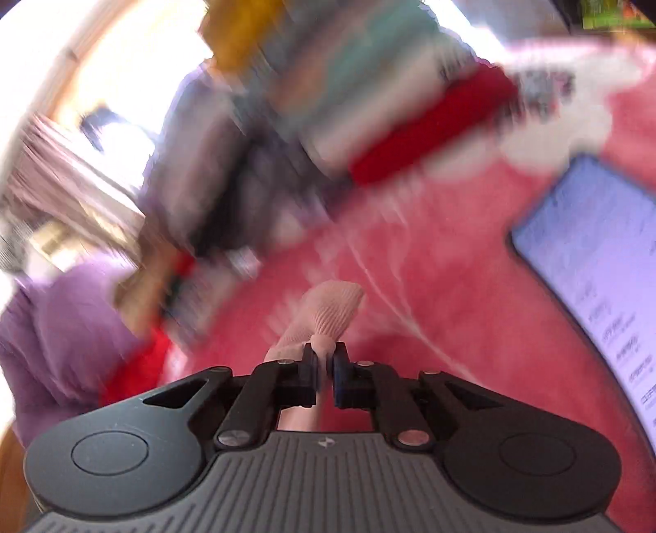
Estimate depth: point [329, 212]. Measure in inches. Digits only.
13.3

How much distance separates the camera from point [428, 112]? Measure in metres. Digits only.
0.219

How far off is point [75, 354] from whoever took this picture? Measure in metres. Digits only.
0.560

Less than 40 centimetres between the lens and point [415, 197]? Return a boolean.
true

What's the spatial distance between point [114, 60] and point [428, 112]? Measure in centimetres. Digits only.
324.1

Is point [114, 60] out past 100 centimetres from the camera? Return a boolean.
true

